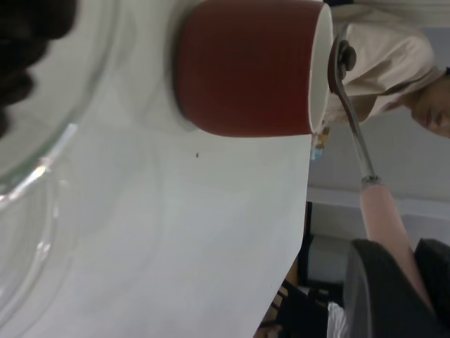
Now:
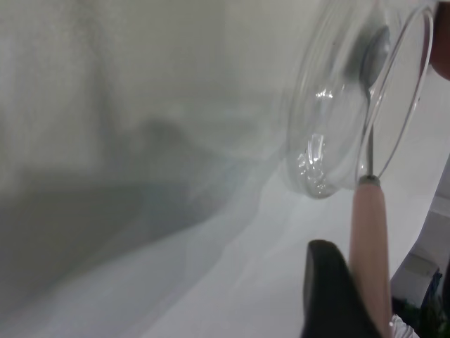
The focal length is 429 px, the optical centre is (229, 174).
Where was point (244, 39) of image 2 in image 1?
out of view
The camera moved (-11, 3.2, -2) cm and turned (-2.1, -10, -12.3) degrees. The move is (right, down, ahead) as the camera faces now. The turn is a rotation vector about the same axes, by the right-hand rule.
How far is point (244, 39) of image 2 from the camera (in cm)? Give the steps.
In image 1: out of view, so can't triangulate
Estimated depth ~ 12.8 cm
